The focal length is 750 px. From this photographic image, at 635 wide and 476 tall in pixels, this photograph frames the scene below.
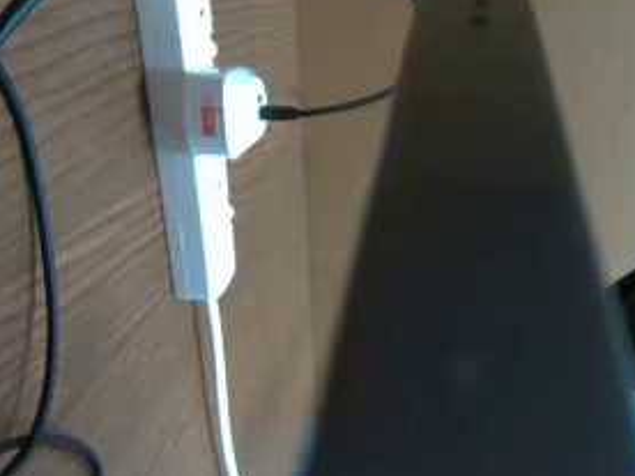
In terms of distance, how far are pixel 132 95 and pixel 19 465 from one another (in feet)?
0.699

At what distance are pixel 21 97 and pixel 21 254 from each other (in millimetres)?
66

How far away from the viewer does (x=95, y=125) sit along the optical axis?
413 millimetres

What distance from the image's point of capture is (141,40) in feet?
1.516

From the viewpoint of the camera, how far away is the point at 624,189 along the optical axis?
2.772 feet

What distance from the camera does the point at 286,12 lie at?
800mm

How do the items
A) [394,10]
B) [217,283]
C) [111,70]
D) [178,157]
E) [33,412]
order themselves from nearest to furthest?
1. [33,412]
2. [111,70]
3. [178,157]
4. [217,283]
5. [394,10]

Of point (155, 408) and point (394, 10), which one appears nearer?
point (155, 408)

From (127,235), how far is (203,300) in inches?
3.49

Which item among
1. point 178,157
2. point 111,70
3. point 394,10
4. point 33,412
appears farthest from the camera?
point 394,10

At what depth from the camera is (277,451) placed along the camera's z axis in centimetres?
78.3

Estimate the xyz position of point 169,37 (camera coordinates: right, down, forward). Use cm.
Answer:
(-8.1, -11.4, 46.1)

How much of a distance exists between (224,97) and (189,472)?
266mm

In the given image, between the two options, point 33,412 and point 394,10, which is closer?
point 33,412

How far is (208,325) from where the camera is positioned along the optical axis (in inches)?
22.73

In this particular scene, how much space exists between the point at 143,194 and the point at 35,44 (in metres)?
0.127

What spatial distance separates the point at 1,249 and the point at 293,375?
0.541 m

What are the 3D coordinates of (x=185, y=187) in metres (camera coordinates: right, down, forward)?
(-0.078, -0.030, 0.489)

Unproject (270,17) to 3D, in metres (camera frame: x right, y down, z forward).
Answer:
(-0.040, -0.207, 0.739)

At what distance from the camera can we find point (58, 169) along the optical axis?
38.0 cm

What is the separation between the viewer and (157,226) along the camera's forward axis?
1.609ft

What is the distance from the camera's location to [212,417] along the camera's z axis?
593 mm
